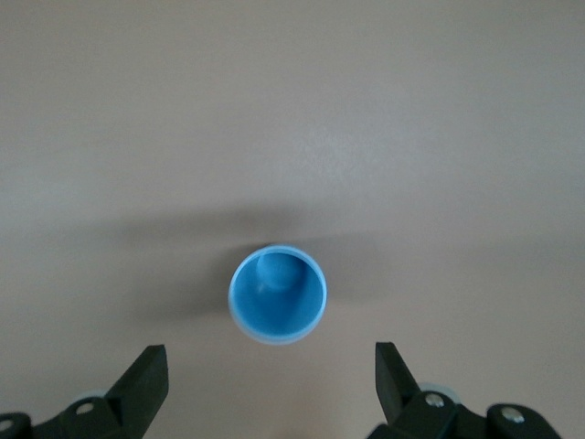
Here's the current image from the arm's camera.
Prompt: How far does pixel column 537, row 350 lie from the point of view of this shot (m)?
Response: Roughly 0.412 m from the viewpoint.

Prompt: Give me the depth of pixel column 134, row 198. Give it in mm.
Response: I'd estimate 386 mm.

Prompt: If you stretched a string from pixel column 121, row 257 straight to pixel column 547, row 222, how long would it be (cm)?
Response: The distance is about 48.1 cm.

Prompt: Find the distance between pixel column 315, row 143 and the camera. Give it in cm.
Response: 38.5 cm.

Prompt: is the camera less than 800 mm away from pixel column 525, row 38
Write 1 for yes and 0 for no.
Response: 1

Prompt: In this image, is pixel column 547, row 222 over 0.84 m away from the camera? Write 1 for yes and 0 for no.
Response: 0

